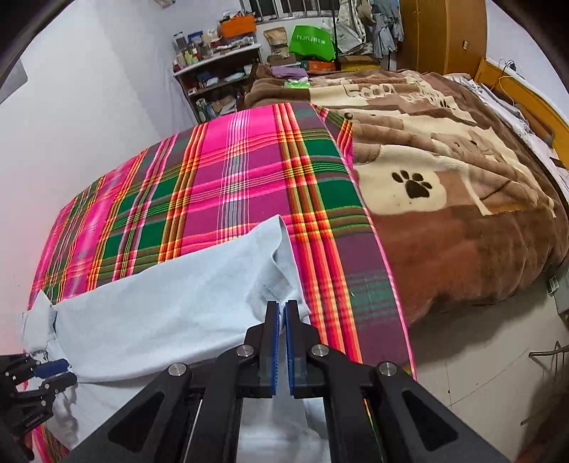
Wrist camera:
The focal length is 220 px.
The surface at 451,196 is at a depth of 486 millimeters.
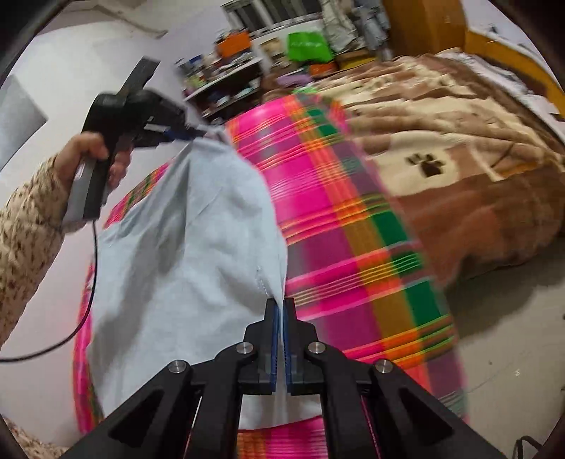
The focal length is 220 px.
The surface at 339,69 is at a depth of 1557 millimeters.
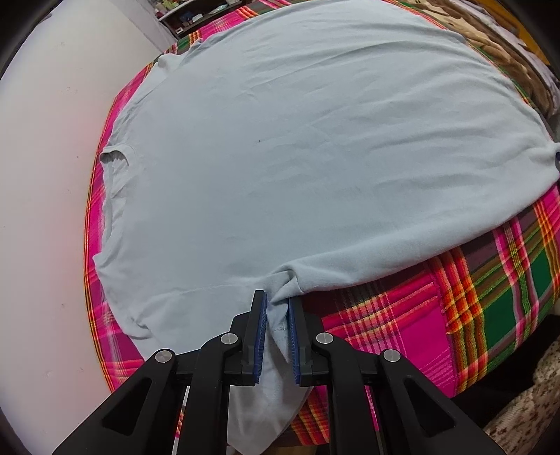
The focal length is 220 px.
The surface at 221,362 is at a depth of 66 millimeters.
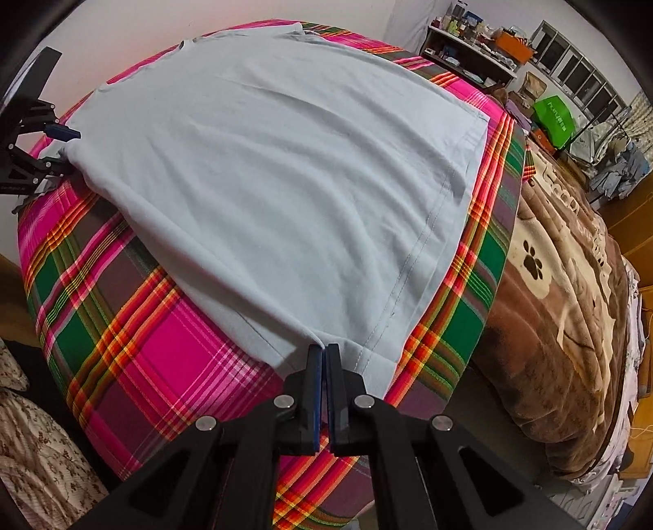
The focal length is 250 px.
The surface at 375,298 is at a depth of 146 millimeters.
